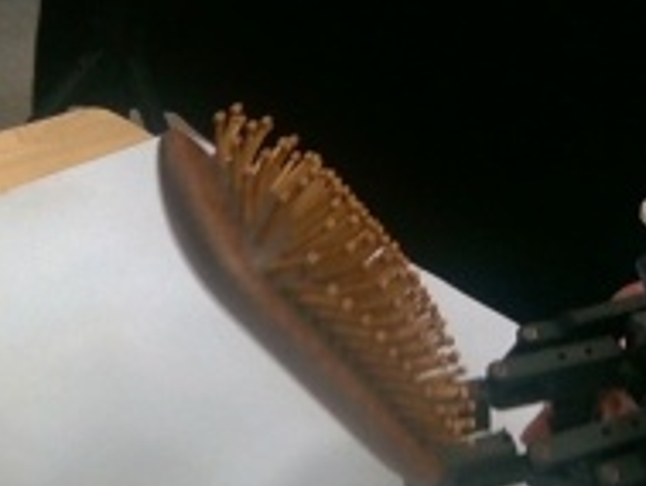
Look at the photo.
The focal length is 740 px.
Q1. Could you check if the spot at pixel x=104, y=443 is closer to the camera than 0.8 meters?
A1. yes

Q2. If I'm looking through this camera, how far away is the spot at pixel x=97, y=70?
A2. 1.530 meters

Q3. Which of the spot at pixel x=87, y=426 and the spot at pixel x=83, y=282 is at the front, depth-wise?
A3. the spot at pixel x=87, y=426

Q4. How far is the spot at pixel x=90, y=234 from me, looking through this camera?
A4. 0.498 meters

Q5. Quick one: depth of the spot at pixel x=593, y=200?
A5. 1.179 meters

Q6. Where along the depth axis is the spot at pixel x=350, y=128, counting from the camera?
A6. 1.383 meters

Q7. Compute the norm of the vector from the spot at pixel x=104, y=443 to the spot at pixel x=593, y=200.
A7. 0.978 meters

